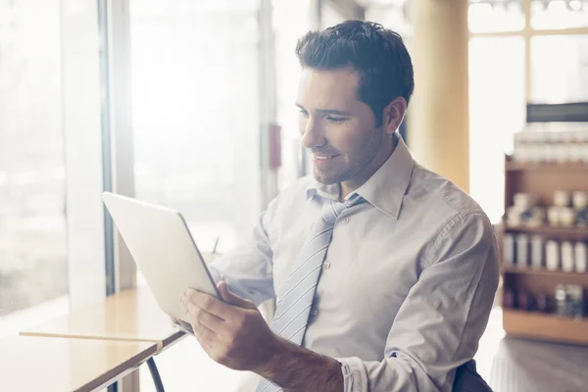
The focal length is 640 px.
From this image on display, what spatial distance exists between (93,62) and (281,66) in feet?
7.14

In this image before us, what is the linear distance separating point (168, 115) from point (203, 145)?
52 centimetres

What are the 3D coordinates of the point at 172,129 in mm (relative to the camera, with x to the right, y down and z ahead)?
(-568, -310, 2996)

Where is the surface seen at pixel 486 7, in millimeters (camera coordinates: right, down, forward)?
(2251, -2205, 7465)

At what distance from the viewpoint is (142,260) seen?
139 cm

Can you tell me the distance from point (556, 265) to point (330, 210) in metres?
3.32

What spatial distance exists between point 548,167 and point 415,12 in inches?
107

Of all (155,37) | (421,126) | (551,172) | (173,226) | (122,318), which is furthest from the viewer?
(421,126)

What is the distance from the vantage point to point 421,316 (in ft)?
4.49

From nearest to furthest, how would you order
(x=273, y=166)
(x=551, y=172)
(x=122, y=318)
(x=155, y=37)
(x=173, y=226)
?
(x=173, y=226) → (x=122, y=318) → (x=155, y=37) → (x=273, y=166) → (x=551, y=172)

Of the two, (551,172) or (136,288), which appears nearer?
(136,288)

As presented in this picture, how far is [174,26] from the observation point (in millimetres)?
3027

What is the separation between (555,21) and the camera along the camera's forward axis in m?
7.21

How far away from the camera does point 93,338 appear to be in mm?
1622

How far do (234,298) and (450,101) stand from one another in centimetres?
547

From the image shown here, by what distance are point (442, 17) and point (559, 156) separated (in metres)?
2.30

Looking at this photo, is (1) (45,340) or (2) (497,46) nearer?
(1) (45,340)

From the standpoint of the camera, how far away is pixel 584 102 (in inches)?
177

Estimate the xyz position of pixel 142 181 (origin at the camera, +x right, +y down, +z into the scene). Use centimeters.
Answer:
(-63, -6, 264)

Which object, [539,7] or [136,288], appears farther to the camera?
[539,7]

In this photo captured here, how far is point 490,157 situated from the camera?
290 inches

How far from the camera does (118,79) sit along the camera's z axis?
2.26 meters

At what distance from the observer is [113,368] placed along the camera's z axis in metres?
1.37
